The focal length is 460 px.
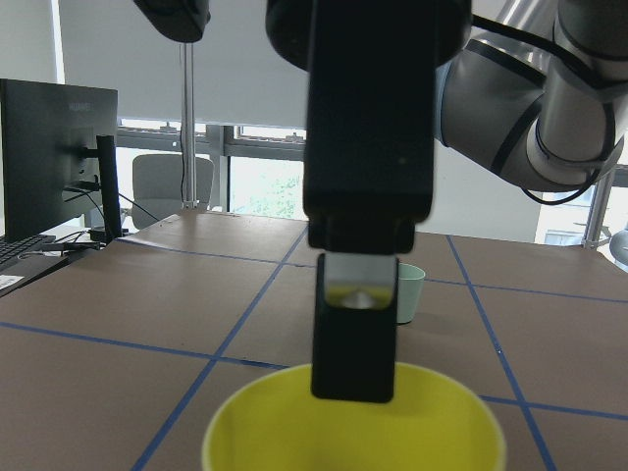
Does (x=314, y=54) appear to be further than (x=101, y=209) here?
No

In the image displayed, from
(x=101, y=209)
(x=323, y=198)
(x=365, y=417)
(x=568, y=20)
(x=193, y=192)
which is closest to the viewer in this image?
(x=323, y=198)

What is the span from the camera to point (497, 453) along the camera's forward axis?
0.123 meters

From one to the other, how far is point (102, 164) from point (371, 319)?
1.156m

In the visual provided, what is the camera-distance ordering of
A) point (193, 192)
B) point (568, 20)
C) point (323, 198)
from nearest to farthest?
point (323, 198), point (568, 20), point (193, 192)

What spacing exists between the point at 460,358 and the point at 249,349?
12.03 inches

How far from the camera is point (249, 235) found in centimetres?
117.1

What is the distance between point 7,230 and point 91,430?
1.940 ft

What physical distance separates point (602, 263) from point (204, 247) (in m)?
0.992

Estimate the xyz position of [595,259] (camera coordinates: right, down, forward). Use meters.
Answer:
(0.733, 0.058, 1.185)

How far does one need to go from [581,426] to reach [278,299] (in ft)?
1.589

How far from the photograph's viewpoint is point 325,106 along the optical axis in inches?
4.38

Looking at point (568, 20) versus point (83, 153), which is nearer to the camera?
point (568, 20)

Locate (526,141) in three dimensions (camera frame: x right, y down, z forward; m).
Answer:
(0.202, -0.091, 0.433)

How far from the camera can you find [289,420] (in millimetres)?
147

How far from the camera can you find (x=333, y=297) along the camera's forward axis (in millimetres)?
119

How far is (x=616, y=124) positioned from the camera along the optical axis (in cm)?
36.7

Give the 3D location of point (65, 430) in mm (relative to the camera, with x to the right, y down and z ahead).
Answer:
(-257, 199, 468)

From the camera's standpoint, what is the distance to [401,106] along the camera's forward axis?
0.110m

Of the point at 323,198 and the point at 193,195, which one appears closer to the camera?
the point at 323,198

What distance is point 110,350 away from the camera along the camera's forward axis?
619 millimetres

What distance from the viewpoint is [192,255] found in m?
1.000

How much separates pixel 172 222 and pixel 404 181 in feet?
3.955
